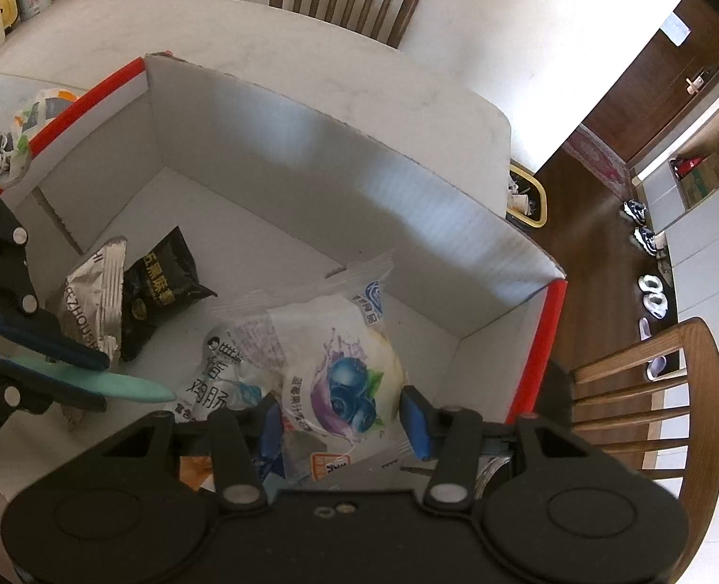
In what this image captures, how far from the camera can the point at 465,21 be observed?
77.5 cm

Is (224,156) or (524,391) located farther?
(224,156)

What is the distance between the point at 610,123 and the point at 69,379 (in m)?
3.08

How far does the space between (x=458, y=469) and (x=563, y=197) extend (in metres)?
2.01

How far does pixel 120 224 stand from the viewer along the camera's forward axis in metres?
0.21

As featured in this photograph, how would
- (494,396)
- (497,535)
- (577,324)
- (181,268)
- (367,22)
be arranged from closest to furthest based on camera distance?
(497,535)
(494,396)
(181,268)
(367,22)
(577,324)

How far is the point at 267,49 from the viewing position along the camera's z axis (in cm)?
34.2

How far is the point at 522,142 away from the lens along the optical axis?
104.4cm

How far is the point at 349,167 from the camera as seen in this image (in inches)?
6.64

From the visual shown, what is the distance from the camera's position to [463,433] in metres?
0.08

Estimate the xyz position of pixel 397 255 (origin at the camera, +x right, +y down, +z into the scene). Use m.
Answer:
(0.023, -0.022, 0.206)

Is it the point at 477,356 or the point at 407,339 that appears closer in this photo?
the point at 477,356

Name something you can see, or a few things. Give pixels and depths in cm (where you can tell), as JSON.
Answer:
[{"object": "patterned rug", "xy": [599, 163], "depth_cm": 195.8}, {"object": "box", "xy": [307, 144], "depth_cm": 16.8}, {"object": "dark door", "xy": [674, 69]}, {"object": "blueberry bun", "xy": [339, 366], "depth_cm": 12.4}]

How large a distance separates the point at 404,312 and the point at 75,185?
23.8cm

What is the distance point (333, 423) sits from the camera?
12.1 cm

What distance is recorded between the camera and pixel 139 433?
0.237ft

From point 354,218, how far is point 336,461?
0.429ft

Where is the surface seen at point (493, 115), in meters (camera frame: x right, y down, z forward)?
(0.174, -0.230, 0.389)
